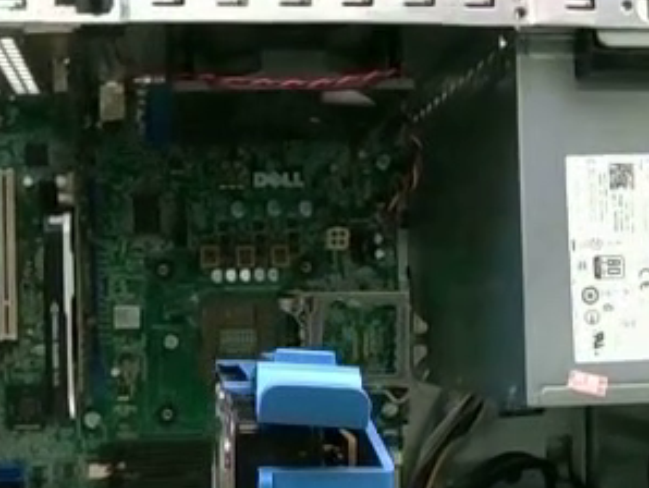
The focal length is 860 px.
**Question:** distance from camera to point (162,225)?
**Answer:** Roughly 44.4 cm from the viewpoint.

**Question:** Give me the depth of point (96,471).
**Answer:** Roughly 40.7 cm from the viewpoint.

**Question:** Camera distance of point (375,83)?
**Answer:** Around 32.3 cm.

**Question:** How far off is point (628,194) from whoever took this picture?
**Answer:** Looks like 33.9 cm.

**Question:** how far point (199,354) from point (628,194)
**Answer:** The distance is about 21.8 cm.

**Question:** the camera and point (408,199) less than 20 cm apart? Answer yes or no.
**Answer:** No

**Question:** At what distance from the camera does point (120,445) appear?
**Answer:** That's 42.7 cm.

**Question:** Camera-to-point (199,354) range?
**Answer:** It's roughly 44.0 cm from the lens.

